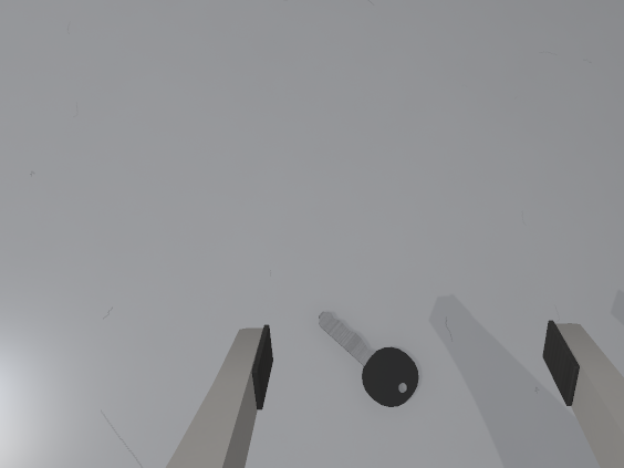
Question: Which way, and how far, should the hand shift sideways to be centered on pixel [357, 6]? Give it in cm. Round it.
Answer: left: 1 cm

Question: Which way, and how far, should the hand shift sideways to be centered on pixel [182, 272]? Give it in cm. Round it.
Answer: left: 9 cm

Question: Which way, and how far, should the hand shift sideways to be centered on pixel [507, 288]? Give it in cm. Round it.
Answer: right: 6 cm

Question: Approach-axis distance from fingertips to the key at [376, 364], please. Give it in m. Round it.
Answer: 0.07 m

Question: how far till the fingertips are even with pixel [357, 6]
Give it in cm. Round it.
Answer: 19 cm

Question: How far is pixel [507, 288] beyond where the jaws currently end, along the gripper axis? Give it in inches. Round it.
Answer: 4 in

